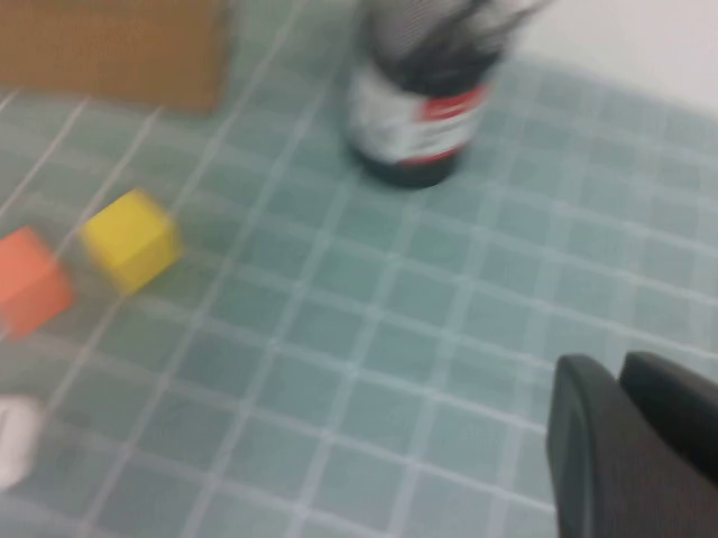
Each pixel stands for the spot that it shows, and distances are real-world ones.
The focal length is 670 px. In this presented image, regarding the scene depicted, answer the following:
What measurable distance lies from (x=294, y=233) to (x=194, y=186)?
0.084 metres

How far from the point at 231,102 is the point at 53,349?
0.241 meters

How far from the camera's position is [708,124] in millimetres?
609

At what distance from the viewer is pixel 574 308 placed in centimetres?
50.1

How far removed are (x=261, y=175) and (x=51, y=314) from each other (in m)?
0.181

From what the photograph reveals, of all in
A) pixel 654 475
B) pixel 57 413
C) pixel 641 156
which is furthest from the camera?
pixel 641 156

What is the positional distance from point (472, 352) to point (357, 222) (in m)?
0.131

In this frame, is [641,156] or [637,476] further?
[641,156]

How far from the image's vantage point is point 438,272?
0.499 m

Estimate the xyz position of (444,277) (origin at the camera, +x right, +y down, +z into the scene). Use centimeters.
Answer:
(7.0, 0.1, 49.8)

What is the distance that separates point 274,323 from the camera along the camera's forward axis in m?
0.467

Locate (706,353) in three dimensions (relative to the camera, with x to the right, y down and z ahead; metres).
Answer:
(0.264, 0.057, 0.505)

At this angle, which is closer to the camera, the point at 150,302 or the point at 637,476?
the point at 637,476

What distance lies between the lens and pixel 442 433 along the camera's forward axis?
17.44 inches

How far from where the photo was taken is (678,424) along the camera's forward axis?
91 mm

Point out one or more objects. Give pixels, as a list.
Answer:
- cup (421, 112)

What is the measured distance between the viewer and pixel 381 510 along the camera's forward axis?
39.9cm

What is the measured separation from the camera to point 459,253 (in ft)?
1.674
